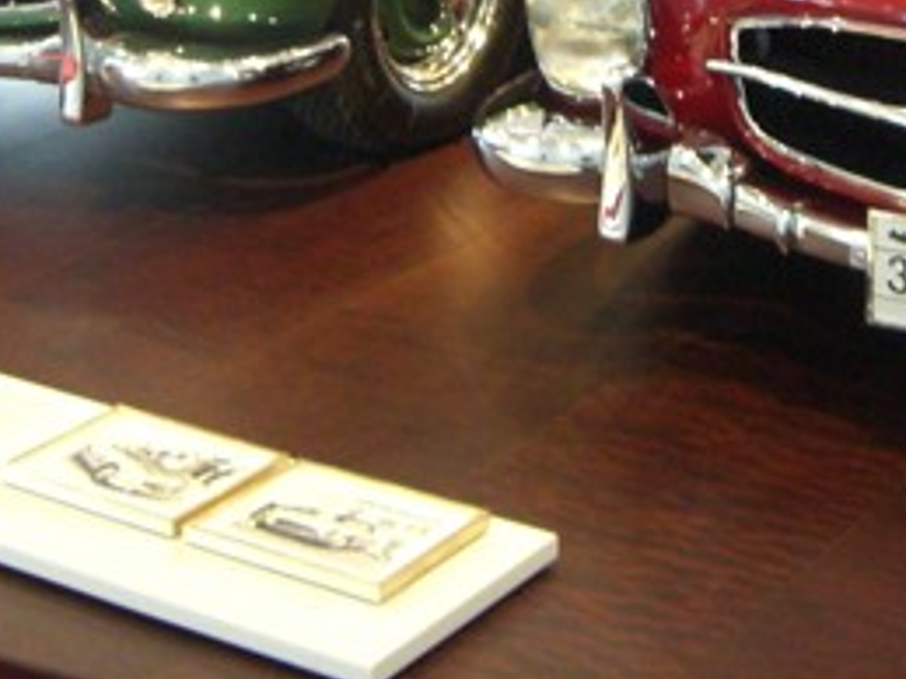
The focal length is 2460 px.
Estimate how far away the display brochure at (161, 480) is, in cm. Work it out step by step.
Opposite edges: (3, 481), (285, 460)
Physical span ≈ 36.9 cm
Span in pixels = √((285 − 3)² + (481 − 460)²) = 283 px
Depth = focal length × physical span / span in pixels = 2460 × 36.9 / 283 = 320.8 cm
